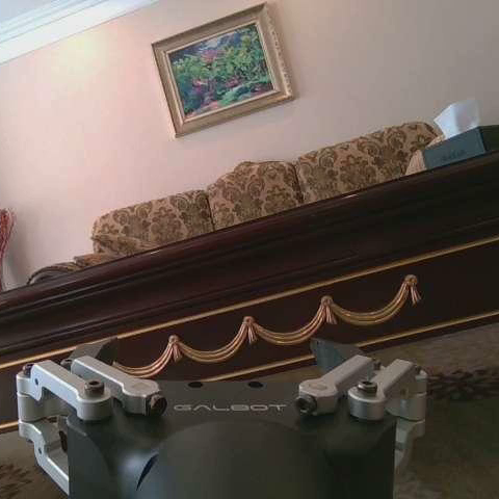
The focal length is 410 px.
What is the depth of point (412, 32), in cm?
244.7
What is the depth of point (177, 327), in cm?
57.7
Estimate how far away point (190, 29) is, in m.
2.67
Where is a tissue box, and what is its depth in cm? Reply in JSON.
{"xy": [463, 143], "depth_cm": 82.1}
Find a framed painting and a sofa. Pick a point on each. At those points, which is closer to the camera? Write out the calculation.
Framed painting: pixel (221, 68), depth ≈ 264.5 cm
Sofa: pixel (263, 192), depth ≈ 231.4 cm
Depths: 231.4 < 264.5
Closer to the camera: sofa
